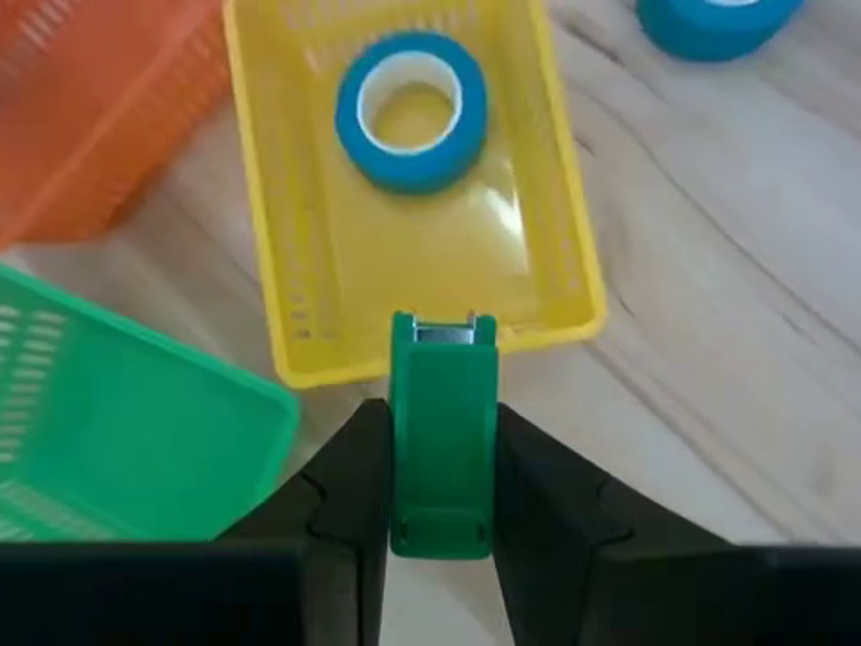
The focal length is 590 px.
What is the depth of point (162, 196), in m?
0.280
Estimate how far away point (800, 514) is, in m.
0.220
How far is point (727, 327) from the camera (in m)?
0.230
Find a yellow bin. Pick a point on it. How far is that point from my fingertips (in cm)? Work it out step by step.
Where the fingertips would meet: pixel (438, 426), depth: about 10.9 cm
Yellow bin: pixel (481, 248), depth: about 24.9 cm
Ahead = object depth - fingertip depth = 24.9 - 10.9 = 14.0 cm
Right of the fingertips: about 3.2 cm
Down from the fingertips: about -5.2 cm
Total distance = sqrt(ahead^2 + right^2 + down^2) = sqrt(14.0^2 + 3.2^2 + (-5.2)^2) = 15.3 cm
